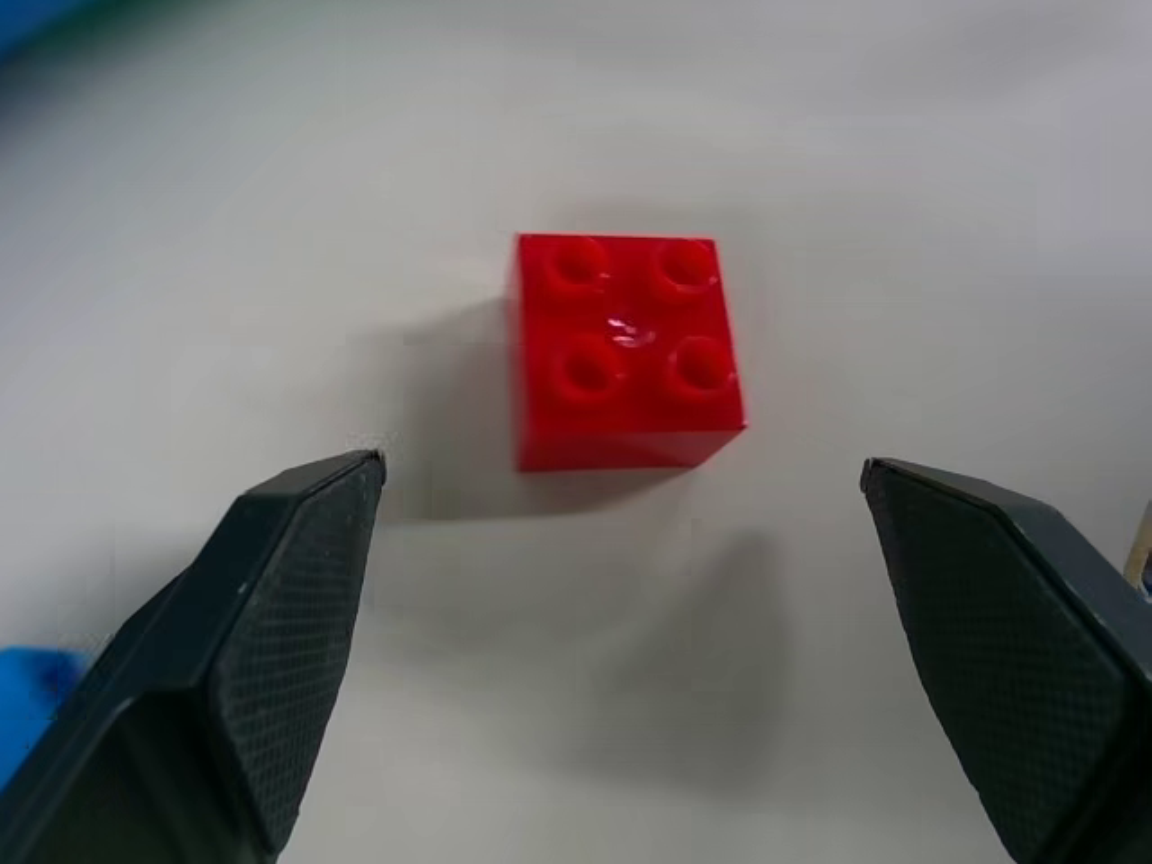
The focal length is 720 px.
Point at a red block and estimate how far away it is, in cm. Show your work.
Position in the image: (623, 348)
Edges: (630, 236), (630, 468)
Span in pixels = 468 - 236 = 232 px
Real span ≈ 3.4 cm
Depth = focal length × real span / span in pixels = 720 × 3.4 / 232 = 10.6 cm
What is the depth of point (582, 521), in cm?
10.9
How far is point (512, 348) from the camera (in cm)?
11.3
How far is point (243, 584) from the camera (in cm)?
6.2
